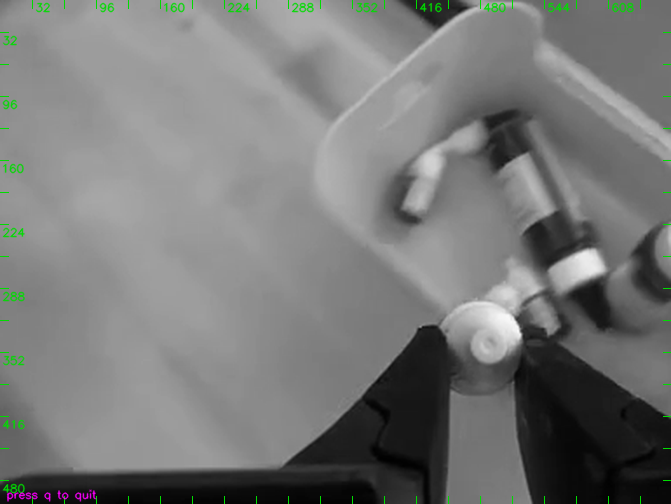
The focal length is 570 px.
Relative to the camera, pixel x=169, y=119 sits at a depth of 37.5 cm.
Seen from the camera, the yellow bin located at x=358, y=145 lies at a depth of 27.5 cm.
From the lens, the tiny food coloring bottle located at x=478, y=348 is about 9.4 cm away.
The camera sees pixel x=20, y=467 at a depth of 31.2 cm.
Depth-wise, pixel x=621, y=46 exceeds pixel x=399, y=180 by 100.4 cm.
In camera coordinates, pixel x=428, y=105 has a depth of 29.4 cm.
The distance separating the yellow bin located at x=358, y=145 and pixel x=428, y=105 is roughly 4.9 cm.
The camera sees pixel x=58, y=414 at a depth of 31.9 cm.
